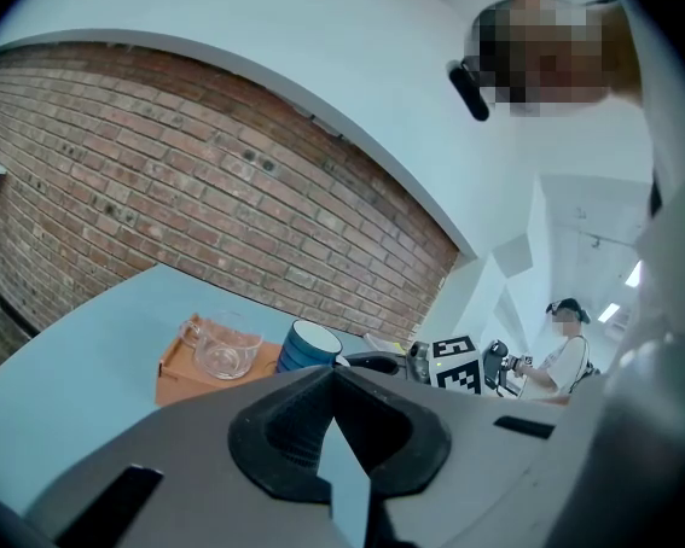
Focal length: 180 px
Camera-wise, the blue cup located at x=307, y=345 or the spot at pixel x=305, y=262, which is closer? The blue cup located at x=307, y=345 is the nearer one.
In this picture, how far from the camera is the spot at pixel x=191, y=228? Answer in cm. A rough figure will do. I'd estimate 46 cm.
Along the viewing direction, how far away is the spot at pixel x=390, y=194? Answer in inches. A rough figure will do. 28 in.
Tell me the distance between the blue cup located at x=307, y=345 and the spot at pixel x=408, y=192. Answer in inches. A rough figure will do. Straight line: 31 in.
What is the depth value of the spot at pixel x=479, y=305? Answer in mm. 911 mm.
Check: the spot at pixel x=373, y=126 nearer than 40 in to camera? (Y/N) Y
